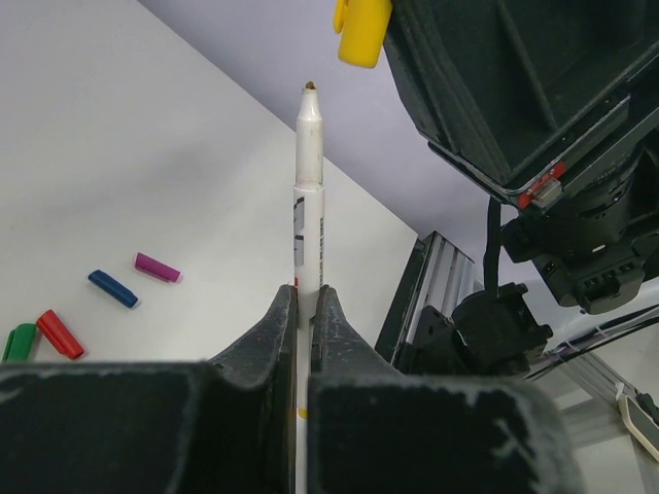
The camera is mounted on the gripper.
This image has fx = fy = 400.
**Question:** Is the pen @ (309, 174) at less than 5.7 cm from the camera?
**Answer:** No.

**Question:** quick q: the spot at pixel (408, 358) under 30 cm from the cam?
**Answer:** No.

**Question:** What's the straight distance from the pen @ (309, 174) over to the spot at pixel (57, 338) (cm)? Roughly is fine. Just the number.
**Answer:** 27

